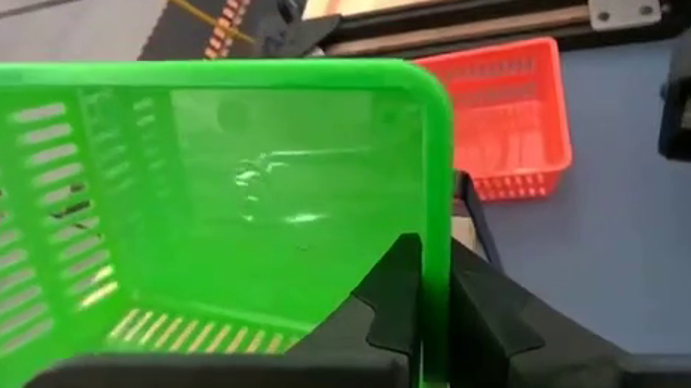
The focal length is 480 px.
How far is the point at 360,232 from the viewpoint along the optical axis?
0.16m

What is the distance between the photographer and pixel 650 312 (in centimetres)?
27.6

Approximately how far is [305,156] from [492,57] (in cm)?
24.0

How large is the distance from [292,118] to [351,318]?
0.10m

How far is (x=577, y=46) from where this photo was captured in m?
0.38

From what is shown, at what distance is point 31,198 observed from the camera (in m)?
0.18

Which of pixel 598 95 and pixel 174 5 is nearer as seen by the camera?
pixel 598 95

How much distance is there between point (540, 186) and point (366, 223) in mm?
200

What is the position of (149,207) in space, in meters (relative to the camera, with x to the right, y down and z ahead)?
(-0.076, 0.005, 0.195)

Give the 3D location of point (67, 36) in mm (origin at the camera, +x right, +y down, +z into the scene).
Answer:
(-1465, -837, 2621)

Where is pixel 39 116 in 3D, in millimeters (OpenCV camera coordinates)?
(-108, -28, 177)

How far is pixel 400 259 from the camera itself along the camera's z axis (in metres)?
0.09

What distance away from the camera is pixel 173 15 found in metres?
2.33

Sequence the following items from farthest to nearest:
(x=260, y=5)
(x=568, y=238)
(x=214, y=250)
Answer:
(x=260, y=5) > (x=568, y=238) > (x=214, y=250)

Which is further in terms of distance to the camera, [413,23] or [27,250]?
[413,23]

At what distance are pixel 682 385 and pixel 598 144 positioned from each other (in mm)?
347

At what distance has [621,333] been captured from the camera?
0.28 m

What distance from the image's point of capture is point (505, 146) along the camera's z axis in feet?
1.19

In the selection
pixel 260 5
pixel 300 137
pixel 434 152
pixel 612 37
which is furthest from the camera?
pixel 260 5

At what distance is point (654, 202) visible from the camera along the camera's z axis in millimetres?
303

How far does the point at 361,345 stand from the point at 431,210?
2.8cm

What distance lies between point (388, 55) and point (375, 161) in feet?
1.06

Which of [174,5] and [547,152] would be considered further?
[174,5]
